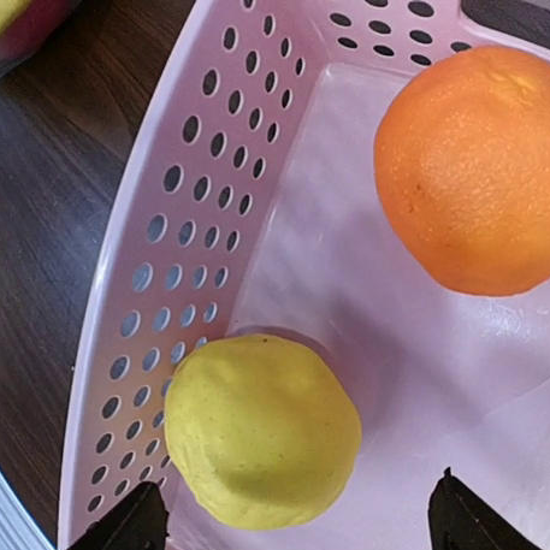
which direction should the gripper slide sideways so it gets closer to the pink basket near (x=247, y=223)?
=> Left
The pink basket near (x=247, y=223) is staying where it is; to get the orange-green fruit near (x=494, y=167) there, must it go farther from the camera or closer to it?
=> Farther
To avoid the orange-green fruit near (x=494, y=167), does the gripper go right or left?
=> Left
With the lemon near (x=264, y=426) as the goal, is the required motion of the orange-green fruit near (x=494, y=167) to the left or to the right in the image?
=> Left
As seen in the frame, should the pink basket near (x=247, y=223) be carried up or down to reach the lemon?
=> Down
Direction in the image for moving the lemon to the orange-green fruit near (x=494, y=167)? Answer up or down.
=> Up
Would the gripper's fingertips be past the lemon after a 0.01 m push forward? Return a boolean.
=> False
